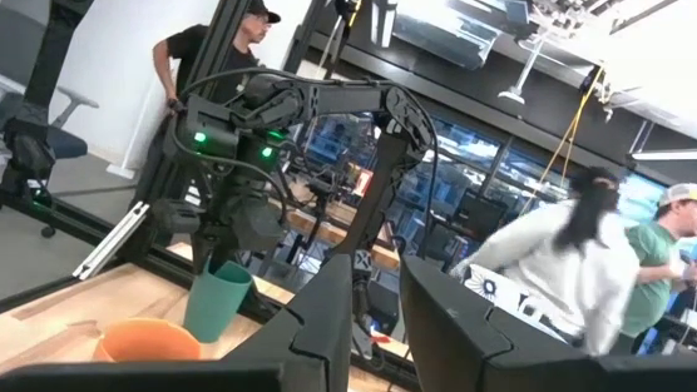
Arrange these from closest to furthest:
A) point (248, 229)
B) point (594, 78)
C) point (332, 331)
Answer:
point (332, 331)
point (248, 229)
point (594, 78)

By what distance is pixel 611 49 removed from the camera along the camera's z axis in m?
3.54

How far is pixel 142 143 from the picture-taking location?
3666 mm

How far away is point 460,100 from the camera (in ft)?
14.33

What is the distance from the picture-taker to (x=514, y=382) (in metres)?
0.05

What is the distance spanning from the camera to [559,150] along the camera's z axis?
14.324 ft

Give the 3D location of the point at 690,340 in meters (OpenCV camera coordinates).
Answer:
(2.864, 1.211, 3.381)

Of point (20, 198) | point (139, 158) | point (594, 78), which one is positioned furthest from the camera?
point (594, 78)

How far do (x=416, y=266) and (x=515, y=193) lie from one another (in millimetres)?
4688

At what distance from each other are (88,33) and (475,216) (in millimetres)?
3898

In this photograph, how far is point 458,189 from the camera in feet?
14.56

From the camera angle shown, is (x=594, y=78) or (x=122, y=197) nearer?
(x=122, y=197)

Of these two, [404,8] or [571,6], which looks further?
[404,8]

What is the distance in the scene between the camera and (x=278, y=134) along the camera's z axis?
496 millimetres

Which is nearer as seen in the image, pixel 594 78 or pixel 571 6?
pixel 571 6

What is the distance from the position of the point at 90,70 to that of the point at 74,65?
5.24 inches

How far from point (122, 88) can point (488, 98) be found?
358.9 cm

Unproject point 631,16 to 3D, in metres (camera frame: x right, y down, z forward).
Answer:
(2.156, -1.366, 3.098)

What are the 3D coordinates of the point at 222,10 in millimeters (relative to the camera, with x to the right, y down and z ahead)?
(-202, -297, 651)

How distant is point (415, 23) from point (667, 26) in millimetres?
2053

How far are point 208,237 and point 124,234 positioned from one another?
0.24 meters

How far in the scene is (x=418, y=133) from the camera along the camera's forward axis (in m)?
0.63

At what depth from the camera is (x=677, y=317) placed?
3509mm
